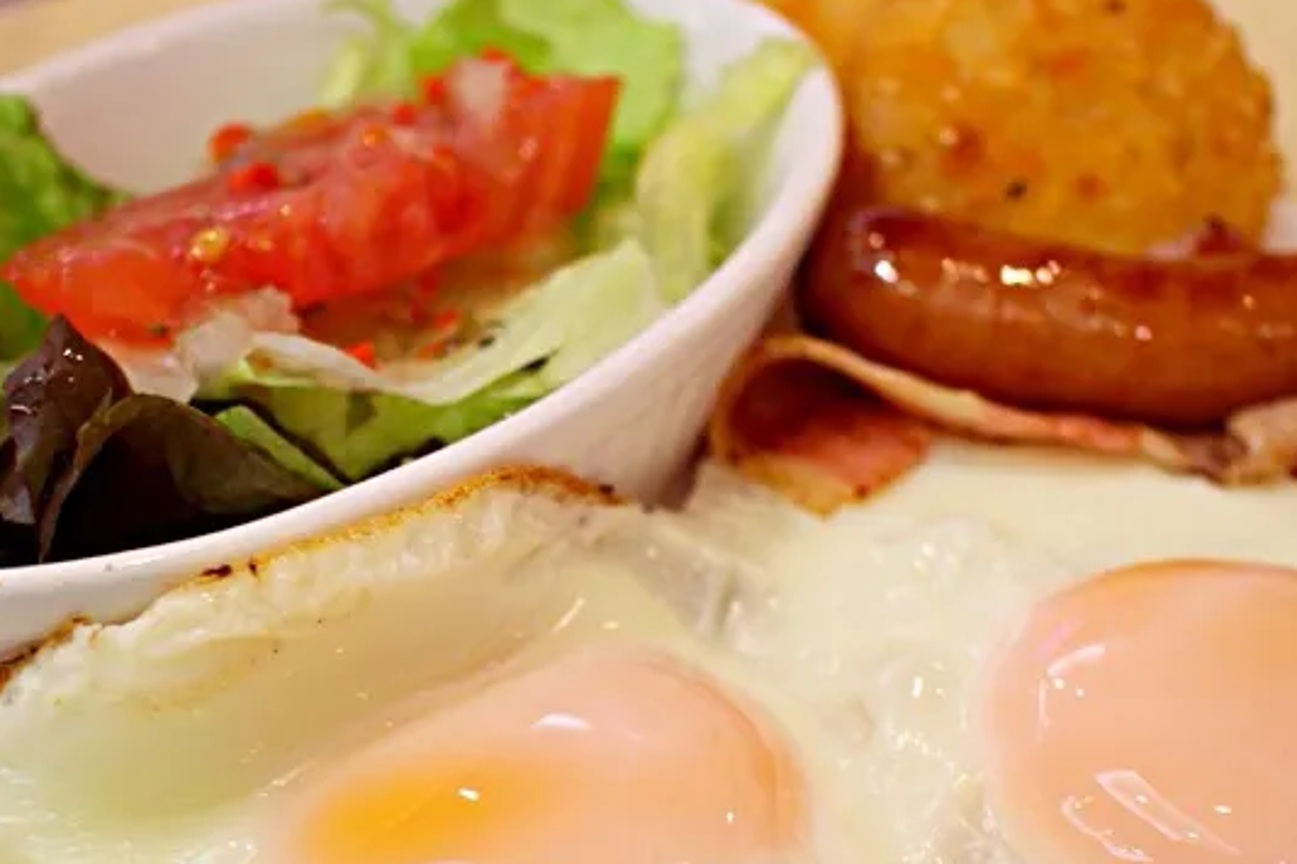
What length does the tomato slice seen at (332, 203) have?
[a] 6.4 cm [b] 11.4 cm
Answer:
[a] 6.4 cm
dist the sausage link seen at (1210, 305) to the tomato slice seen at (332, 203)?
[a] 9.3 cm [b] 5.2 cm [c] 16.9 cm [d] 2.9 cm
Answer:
[a] 9.3 cm
